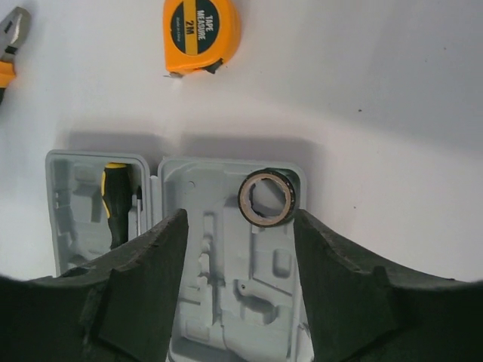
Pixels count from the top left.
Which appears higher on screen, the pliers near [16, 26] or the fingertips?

The pliers near [16, 26]

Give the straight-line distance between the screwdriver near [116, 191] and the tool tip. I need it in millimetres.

154 millimetres

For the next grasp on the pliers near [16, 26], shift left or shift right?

Left

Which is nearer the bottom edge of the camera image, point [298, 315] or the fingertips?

Point [298, 315]

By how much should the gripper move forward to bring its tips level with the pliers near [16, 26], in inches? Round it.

8 inches

